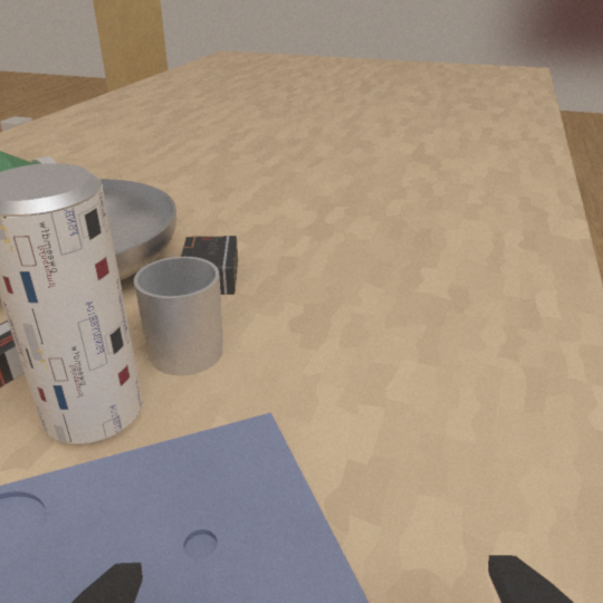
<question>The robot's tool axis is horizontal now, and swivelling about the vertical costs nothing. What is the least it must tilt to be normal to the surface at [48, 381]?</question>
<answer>0°</answer>
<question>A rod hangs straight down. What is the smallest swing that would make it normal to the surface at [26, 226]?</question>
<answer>90°</answer>
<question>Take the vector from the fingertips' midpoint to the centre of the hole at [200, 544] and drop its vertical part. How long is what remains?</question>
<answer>62 mm</answer>
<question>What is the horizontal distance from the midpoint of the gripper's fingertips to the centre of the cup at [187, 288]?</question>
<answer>199 mm</answer>
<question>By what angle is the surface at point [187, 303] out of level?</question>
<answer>89°</answer>
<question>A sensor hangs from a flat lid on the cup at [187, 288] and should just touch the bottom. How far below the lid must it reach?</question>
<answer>52 mm</answer>
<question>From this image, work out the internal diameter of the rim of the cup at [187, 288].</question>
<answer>45 mm</answer>
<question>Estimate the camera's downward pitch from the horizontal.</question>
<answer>32°</answer>
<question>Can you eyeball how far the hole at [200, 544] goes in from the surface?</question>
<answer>3 mm</answer>
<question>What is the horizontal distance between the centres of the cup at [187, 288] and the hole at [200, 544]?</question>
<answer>145 mm</answer>
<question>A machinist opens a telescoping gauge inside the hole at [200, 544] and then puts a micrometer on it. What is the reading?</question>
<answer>14 mm</answer>
